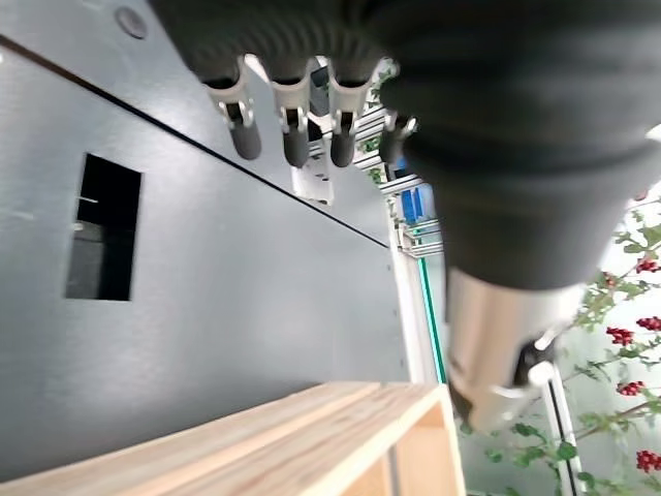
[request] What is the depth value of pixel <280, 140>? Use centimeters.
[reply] 41.5 cm
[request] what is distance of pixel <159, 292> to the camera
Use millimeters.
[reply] 234 mm
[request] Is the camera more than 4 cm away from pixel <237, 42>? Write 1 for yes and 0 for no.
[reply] 1
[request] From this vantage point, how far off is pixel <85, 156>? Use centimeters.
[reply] 21.2 cm
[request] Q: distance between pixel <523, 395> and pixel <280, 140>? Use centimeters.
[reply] 40.6 cm
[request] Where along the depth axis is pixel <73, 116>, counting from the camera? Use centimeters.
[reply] 21.0 cm
